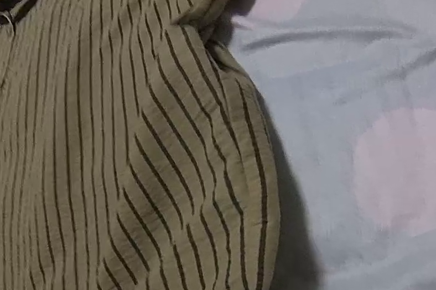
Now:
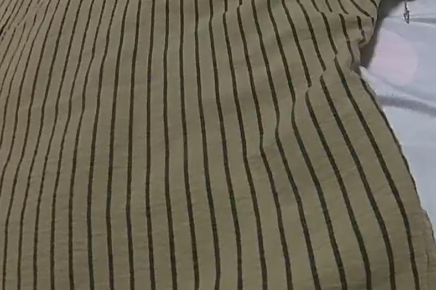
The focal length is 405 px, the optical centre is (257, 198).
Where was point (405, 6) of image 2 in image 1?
out of view
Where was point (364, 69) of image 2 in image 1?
[252, 19]
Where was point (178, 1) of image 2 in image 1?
[112, 15]
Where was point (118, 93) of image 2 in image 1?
[76, 106]
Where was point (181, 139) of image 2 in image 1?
[117, 127]
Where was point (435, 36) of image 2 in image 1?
out of view
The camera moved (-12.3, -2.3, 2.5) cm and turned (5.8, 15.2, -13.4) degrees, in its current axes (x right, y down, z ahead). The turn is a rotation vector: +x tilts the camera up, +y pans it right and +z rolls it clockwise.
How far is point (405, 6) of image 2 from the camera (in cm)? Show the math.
Match in image 1: out of view, so can't triangulate
Depth ≈ 29.5 cm
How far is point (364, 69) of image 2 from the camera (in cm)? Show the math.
Match in image 1: (252, 19)
Lens distortion: too large to triangulate
Depth ≈ 25.8 cm
